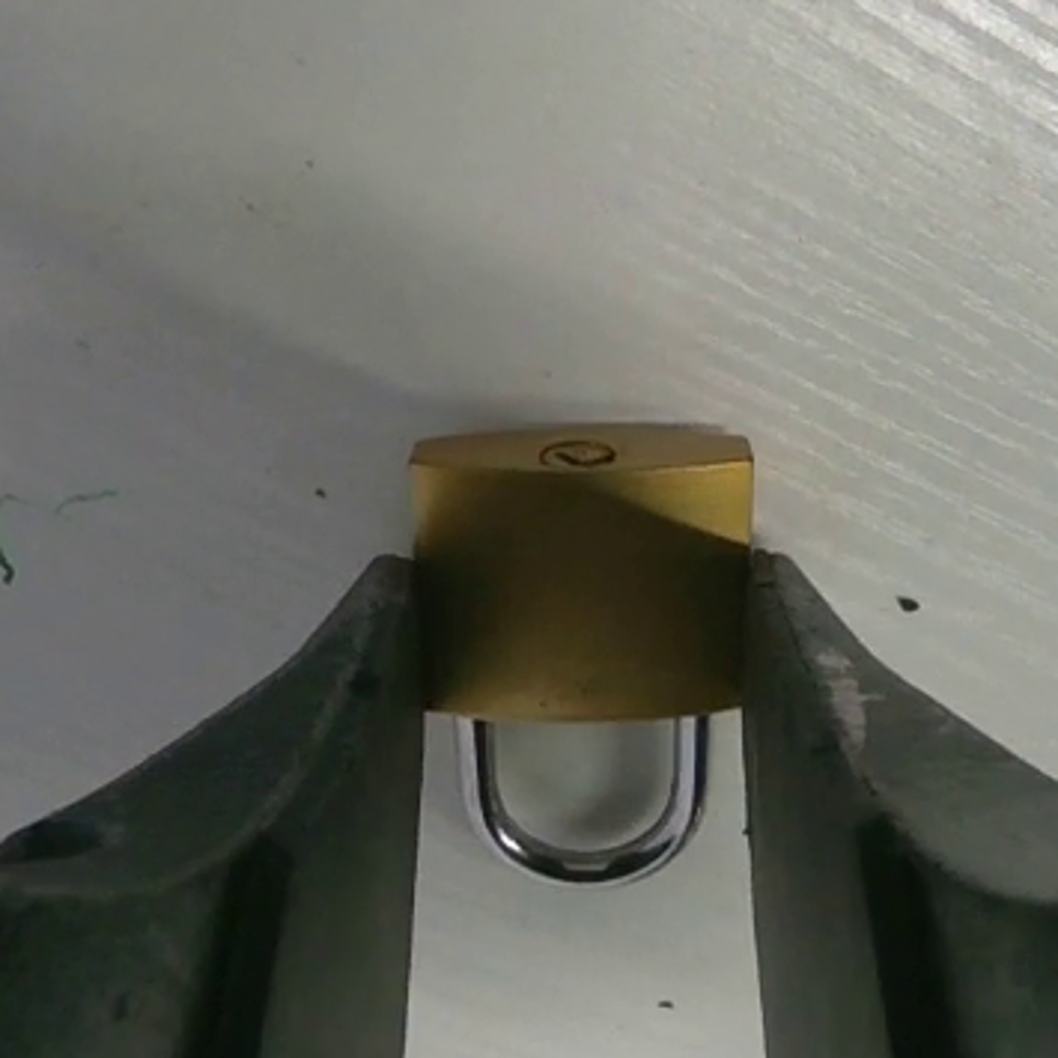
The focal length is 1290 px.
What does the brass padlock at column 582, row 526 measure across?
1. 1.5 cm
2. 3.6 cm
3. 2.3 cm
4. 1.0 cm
2. 3.6 cm

